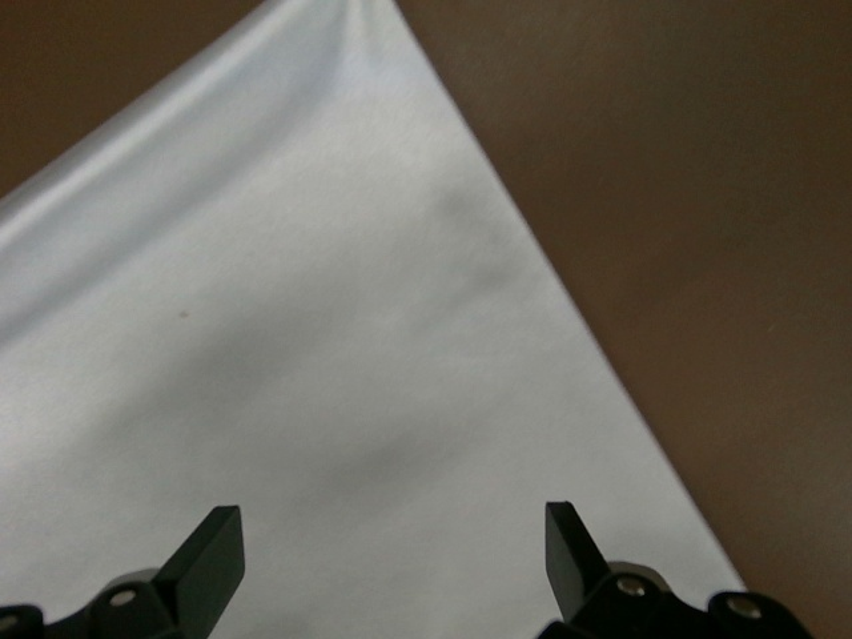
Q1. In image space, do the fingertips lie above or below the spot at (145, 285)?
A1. below

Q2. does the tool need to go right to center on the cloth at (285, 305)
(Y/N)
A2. N

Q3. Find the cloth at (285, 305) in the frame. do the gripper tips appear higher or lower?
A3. lower

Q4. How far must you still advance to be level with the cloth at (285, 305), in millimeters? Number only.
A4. 76

